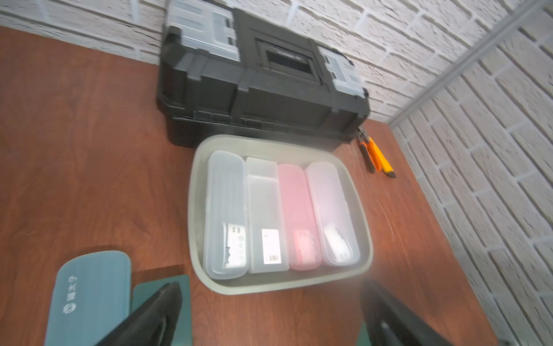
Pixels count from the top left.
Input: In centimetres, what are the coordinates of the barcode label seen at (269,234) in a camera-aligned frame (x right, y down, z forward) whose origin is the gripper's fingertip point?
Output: (-0.5, 4.7, 25.9)
